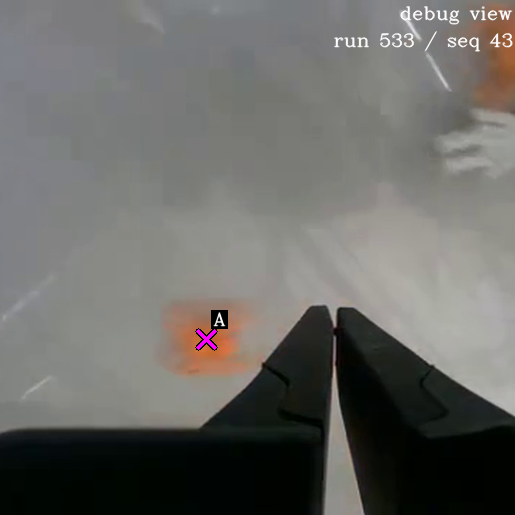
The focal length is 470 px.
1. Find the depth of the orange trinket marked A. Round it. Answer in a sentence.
The orange trinket marked A has a depth from the camera of 0.16 m.
